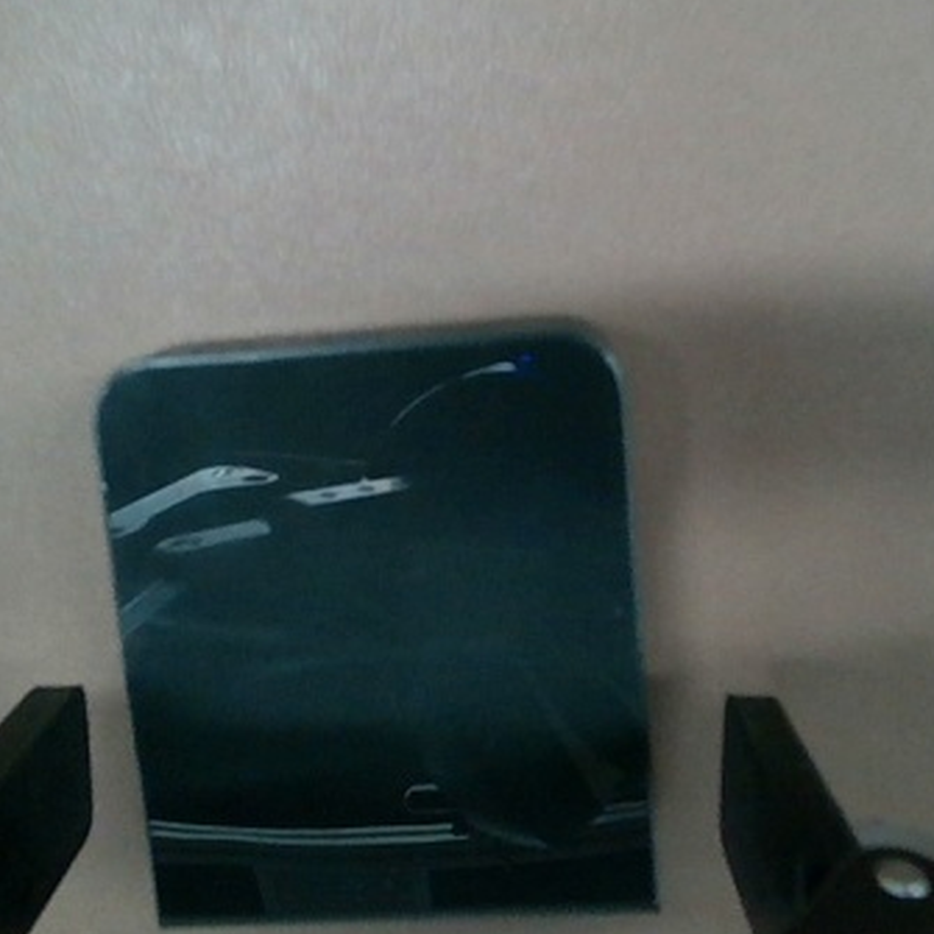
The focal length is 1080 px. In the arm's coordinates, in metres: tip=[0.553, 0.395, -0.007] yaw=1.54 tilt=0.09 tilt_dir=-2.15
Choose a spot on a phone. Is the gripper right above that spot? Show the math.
Phone: at (383, 617)
Where the gripper would land: (415, 720)
Error right in the picture: about -0.002 m
Error up in the picture: about 0.021 m
Picture right, in the arm's axes = (cos(yaw), sin(yaw)) = (cos(1.54), sin(1.54)) = (0.031, 1.000)
Picture up, in the arm's axes = (-sin(yaw), cos(yaw)) = (-1.000, 0.031)
Move = error right * picture right + error up * picture up = -0.002 * (0.031, 1.000) + 0.021 * (-1.000, 0.031) = (-0.021, -0.001) m
New position = tip + move = (0.553, 0.395) + (-0.021, -0.001) = (0.532, 0.394) m
Distance to move = sqrt((-0.021)^2 + (-0.001)^2) = 0.021 m
Lined up (within 0.02 m)? 0.021 >= 0.02, so no
